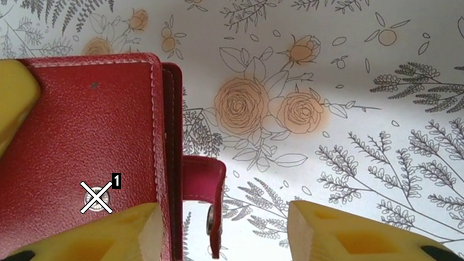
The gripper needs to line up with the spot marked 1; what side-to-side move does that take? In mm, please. 46 millimeters to the left
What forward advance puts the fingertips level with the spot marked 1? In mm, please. 12 millimeters
